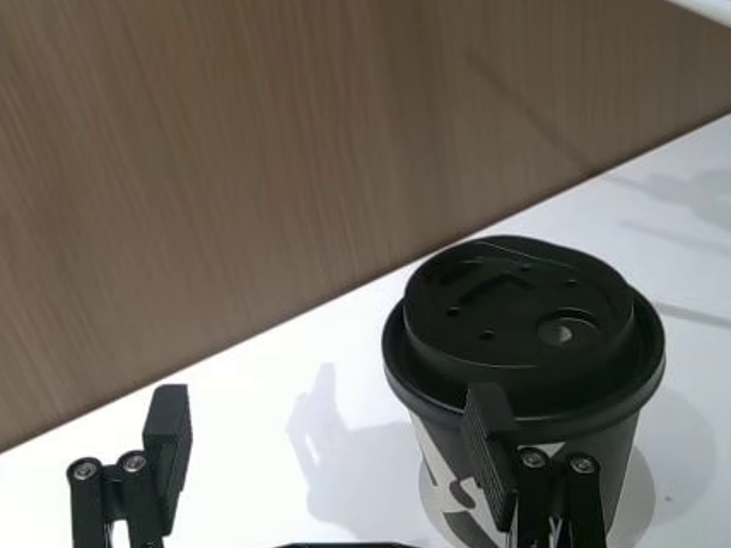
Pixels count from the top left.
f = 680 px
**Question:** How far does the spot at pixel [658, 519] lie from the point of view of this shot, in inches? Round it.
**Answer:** I'd say 11 in.

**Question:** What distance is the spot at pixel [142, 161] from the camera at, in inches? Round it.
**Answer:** The spot at pixel [142, 161] sits about 13 in away.

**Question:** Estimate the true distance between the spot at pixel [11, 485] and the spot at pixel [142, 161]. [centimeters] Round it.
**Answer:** About 20 cm apart.

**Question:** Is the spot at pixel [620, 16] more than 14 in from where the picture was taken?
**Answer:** yes

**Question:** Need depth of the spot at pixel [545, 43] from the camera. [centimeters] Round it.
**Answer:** 45 cm.

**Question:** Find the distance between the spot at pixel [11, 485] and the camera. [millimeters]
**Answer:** Close to 358 mm.

